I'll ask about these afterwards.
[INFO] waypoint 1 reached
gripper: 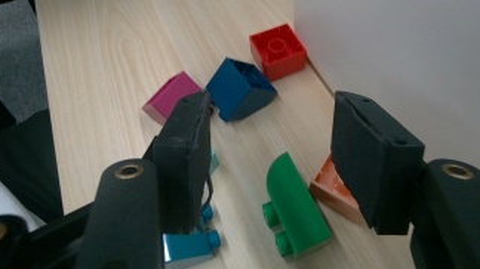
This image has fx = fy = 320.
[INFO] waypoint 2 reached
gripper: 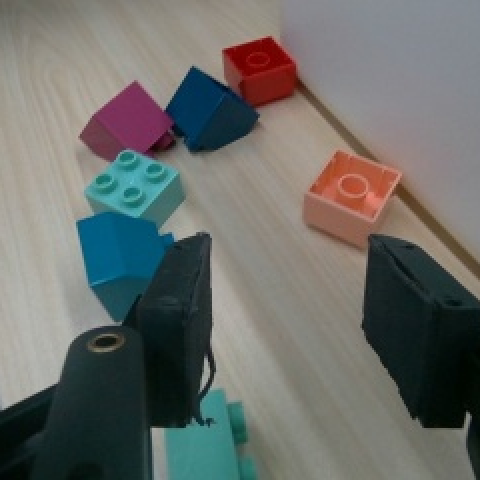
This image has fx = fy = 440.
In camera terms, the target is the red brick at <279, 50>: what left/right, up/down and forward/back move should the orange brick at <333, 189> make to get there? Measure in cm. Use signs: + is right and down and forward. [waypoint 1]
-2.3, -8.3, 5.7

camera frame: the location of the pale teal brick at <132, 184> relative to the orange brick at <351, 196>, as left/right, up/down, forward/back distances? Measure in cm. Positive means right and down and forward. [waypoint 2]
-9.3, -0.6, 0.7

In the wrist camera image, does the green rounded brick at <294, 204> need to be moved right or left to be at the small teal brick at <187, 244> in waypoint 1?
left

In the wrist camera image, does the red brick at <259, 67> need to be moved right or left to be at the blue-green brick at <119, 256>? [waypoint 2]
left

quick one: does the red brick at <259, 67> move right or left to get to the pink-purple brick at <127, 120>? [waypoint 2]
left

